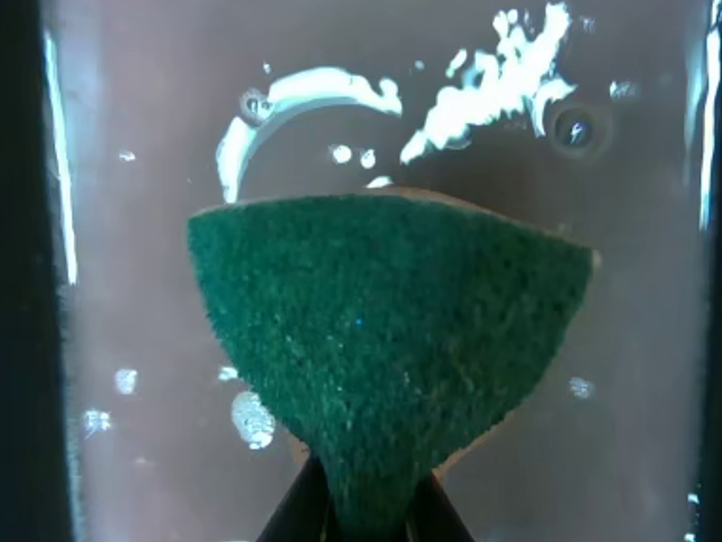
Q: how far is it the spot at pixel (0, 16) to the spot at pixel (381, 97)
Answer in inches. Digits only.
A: 3.8
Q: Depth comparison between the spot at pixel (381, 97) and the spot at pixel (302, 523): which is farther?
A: spot at pixel (381, 97)
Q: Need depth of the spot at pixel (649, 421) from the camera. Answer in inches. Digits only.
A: 6.3
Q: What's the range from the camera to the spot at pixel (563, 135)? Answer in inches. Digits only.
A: 6.0
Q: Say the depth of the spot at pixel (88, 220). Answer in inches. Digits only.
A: 6.7
